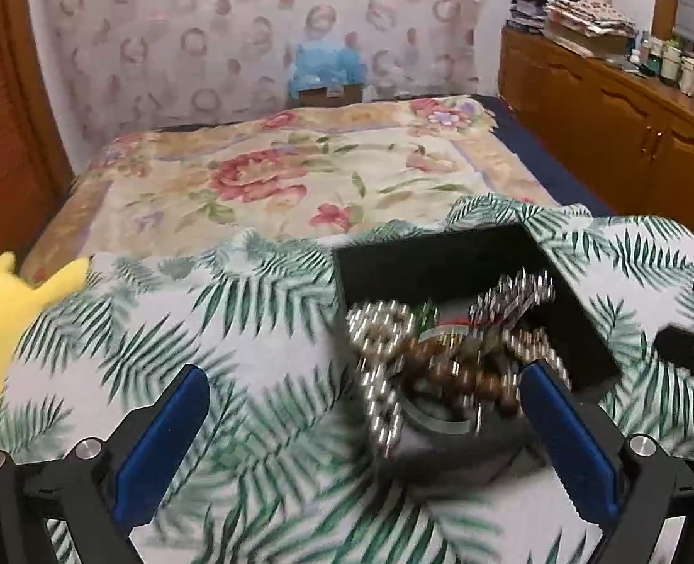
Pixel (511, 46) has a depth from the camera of 167.4 cm.
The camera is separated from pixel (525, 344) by 20.6 cm.
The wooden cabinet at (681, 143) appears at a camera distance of 85.5 cm.
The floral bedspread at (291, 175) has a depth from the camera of 96.6 cm.
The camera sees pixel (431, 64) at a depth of 176.1 cm.
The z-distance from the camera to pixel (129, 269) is 57.6 cm.
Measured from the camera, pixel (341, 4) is 153.3 cm away.
